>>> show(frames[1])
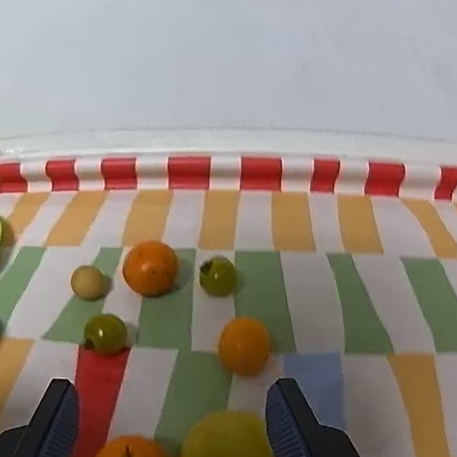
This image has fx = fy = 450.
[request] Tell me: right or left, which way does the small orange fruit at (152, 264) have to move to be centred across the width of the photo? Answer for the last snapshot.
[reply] right
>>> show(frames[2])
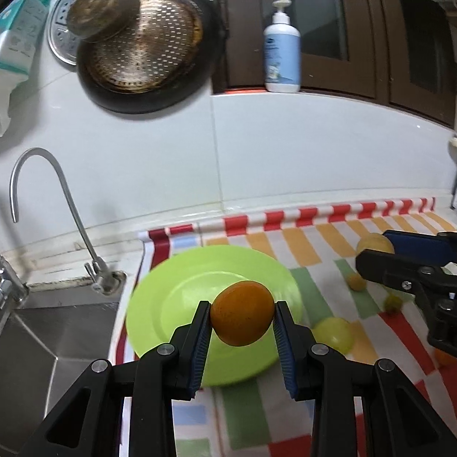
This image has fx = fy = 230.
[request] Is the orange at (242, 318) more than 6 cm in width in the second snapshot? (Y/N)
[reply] N.
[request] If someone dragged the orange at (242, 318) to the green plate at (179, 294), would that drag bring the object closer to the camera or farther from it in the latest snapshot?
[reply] farther
